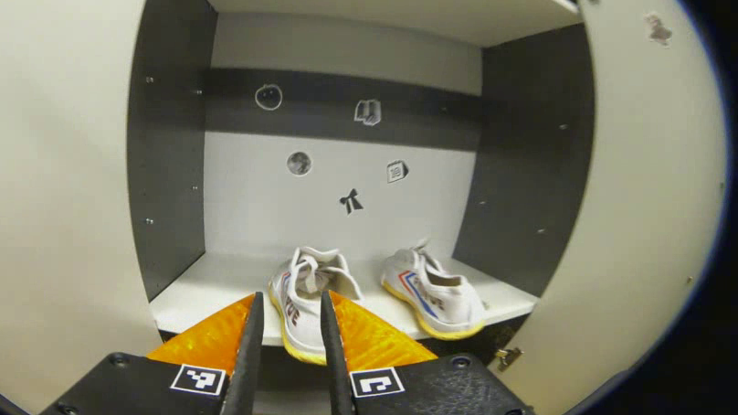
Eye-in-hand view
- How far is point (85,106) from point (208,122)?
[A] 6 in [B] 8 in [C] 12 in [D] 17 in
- [C]
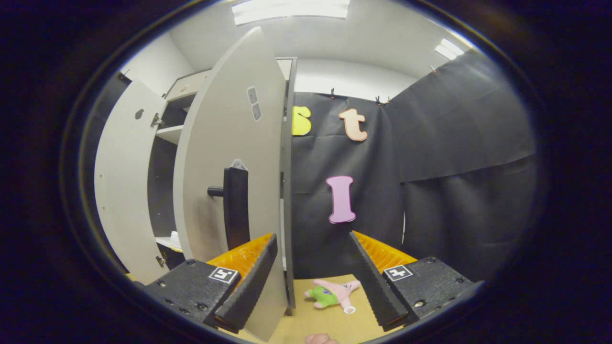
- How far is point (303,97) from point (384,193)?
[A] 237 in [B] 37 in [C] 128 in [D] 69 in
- [B]
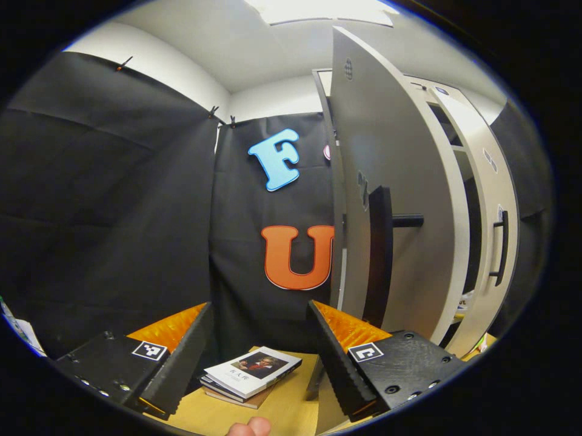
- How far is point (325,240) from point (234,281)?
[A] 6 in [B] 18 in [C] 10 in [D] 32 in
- [B]
